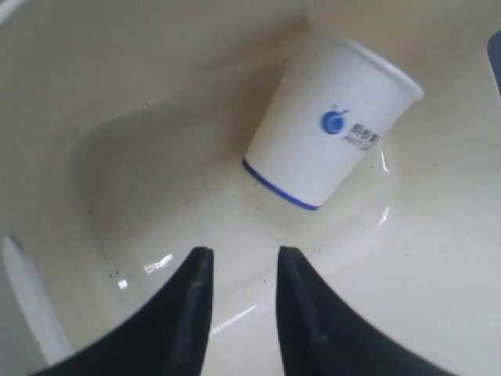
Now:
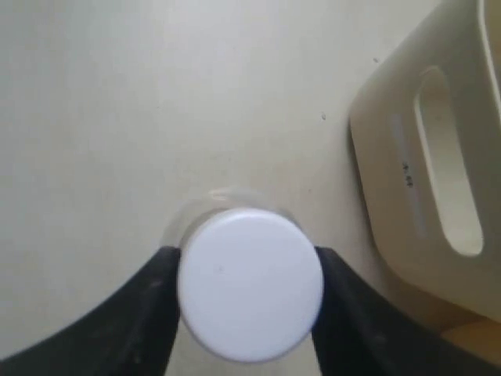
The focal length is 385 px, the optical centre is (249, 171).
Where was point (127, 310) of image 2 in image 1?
on the gripper
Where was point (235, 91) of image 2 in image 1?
out of view
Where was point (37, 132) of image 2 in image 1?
out of view
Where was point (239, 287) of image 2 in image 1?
moved
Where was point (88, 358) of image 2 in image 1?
on the gripper
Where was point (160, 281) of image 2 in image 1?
on the gripper
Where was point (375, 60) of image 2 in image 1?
out of view
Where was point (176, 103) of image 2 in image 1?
out of view
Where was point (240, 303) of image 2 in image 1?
moved
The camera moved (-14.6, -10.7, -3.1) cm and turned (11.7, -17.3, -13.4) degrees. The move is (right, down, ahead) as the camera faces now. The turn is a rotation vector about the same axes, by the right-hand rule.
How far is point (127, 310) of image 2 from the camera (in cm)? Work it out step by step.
In image 1: it moves with the camera, so can't triangulate
Estimated depth ≈ 7.8 cm
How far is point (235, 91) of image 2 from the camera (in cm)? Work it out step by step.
In image 1: out of view, so can't triangulate
Estimated depth ≈ 25.8 cm
